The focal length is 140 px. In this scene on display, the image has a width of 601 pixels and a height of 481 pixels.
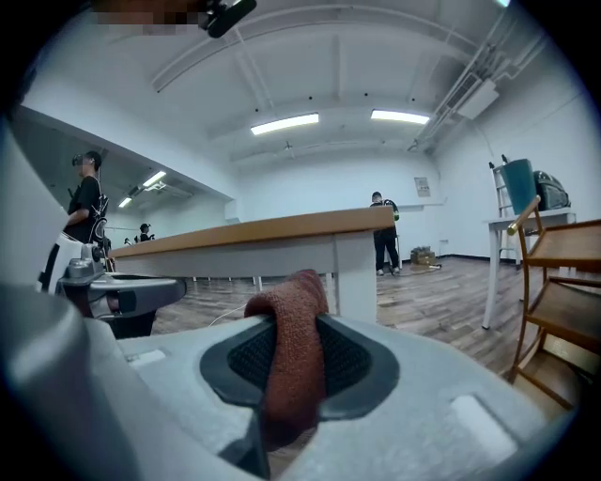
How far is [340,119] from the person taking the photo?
2.44 metres

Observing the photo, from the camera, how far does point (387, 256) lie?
3.27 meters

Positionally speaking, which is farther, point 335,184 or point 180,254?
point 335,184

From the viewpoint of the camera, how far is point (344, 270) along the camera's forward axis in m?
0.17

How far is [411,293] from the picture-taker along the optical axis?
1.44 meters

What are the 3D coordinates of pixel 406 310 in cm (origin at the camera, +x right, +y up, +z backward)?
(100.1, -66.3, -112.1)

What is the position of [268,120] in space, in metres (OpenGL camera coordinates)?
(-0.681, 2.376, -2.230)

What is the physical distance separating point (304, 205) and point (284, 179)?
886 millimetres

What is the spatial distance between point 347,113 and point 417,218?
300.6cm

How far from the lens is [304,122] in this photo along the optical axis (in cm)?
201.3

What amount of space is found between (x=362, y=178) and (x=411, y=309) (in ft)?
10.32

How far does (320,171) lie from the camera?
3.37 meters

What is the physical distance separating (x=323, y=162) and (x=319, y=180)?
0.51 m

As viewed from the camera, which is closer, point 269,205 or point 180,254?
point 180,254

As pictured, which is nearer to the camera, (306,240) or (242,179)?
(306,240)

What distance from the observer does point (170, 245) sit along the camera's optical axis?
19.2 centimetres

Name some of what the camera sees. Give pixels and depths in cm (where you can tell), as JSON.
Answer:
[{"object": "table leg", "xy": [355, 267], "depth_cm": 16.6}, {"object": "brown cloth", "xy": [287, 376]}]

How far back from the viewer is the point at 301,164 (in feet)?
11.22
